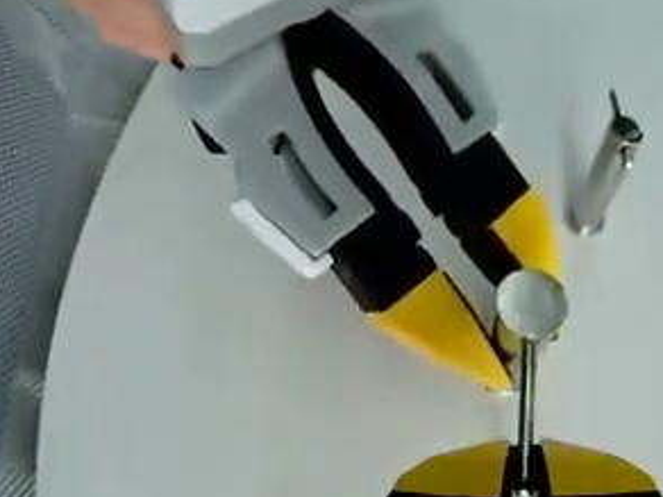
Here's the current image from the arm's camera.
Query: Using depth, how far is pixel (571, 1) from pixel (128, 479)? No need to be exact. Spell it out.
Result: thirty-eight centimetres
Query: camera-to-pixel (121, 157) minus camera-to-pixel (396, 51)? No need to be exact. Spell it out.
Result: thirteen centimetres
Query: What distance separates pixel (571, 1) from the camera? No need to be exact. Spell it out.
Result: twenty-seven centimetres
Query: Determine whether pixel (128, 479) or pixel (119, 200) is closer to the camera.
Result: pixel (128, 479)
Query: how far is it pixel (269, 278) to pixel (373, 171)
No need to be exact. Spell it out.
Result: seven centimetres
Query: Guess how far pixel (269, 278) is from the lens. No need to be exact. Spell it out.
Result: twenty-one centimetres
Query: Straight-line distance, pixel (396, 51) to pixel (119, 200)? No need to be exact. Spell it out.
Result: eighteen centimetres
